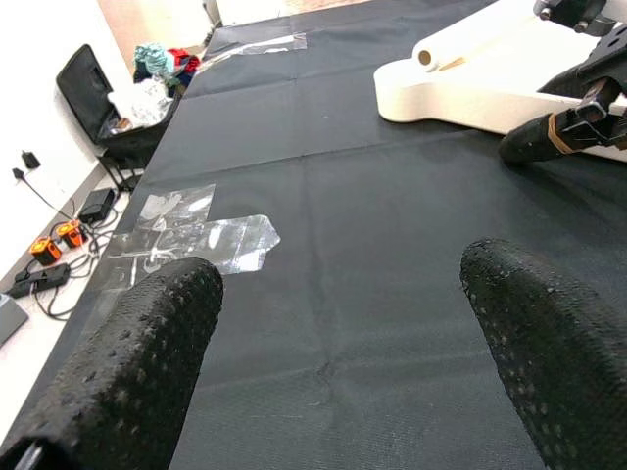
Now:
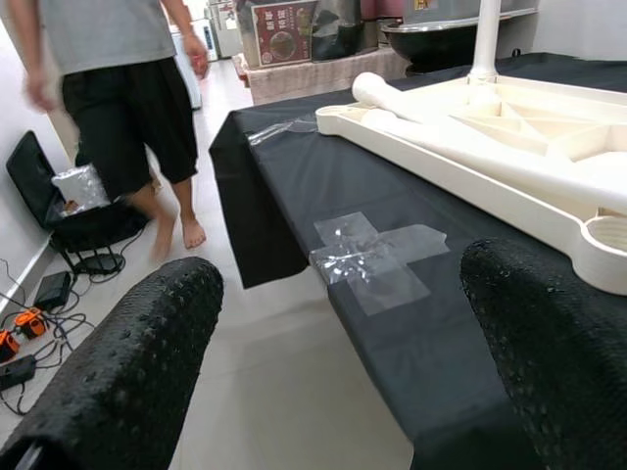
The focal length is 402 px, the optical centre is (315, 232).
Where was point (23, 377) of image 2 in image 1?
[57, 282]
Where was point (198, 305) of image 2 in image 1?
on the gripper
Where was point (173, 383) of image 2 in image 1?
on the gripper
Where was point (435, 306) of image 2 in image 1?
hidden
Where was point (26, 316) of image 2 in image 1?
[66, 228]
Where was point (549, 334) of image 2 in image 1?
on the gripper
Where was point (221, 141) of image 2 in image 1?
hidden
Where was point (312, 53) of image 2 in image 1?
out of view
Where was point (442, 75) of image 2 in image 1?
out of view
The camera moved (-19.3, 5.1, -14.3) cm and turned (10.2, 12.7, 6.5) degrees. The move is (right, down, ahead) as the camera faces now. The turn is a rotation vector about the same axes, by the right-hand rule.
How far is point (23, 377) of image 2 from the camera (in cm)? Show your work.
Same point in image 1: (57, 282)
Lens distortion: small
Corrected for the turn = (57, 282) rotated by (-10.2, -12.7, -6.5) degrees = (-98, 419)
Parallax in x = -98 - 23 = -121 px
Pixels from centre = -98 - 315 = -413 px
Depth = (focal length * move right - pixels from centre * move ahead) / parallax = (402 * (-19.3) - (-413) * (-14.3)) / (-121) = (-7758.6 - 5905.9) / (-121) = -13664.5 / (-121) = 112.9 cm
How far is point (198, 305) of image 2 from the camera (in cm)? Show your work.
Same point in image 1: it moves with the camera, so can't triangulate
Estimated depth ~ 8.8 cm
